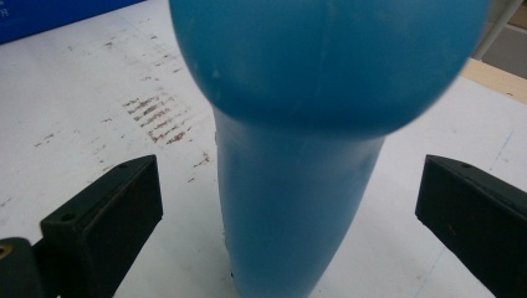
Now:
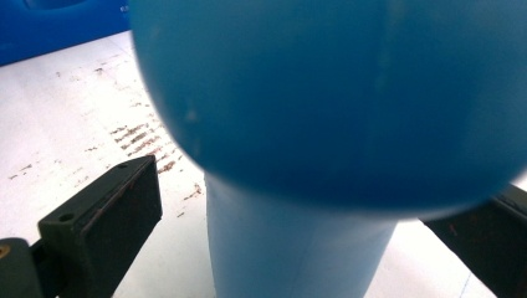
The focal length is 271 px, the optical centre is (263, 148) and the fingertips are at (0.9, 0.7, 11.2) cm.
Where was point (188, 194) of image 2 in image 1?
[197, 162]
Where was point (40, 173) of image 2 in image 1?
[61, 141]
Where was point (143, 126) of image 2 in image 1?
[154, 98]
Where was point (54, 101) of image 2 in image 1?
[68, 74]
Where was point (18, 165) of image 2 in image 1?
[41, 134]
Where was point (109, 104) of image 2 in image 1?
[121, 78]
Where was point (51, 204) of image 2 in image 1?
[73, 170]
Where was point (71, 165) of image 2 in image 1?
[89, 135]
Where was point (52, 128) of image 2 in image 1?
[69, 100]
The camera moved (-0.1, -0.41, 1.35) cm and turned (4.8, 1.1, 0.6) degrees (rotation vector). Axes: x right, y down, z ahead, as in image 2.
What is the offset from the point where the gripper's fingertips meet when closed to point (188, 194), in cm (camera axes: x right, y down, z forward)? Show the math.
In image 1: (197, 162)
Lens distortion: small
Without the rotation = (197, 162) rotated by (-4.8, -1.1, -0.6) degrees = (191, 186)
Shift in y = 186 - 194 = -8 px, too small to triangulate
Depth ~ 18.7 cm
Right of the camera = (x - centre x) * depth / focal length = (188 - 263) * 18.7 / 271 = -5.2 cm
Down from the camera = (y - centre y) * depth / focal length = (194 - 148) * 18.7 / 271 = 3.2 cm
From the fingertips = (right, down, depth) - fingertips = (-5.2, 3.2, 18.7) - (0.9, 0.7, 11.2) = (-6.1, 2.5, 7.5) cm
Between the fingers? no
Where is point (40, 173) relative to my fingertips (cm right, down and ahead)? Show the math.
In image 1: (61, 141)
Lens distortion: small, but there's too little parallax to triangulate reliably
Depth ~ 19.8 cm
Right of the camera ~ -16.5 cm
Down from the camera ~ 1.8 cm
From the fingertips = (right, down, depth) - fingertips = (-16.5, 1.8, 19.8) - (0.9, 0.7, 11.2) = (-17.4, 1.1, 8.6) cm
Between the fingers? no
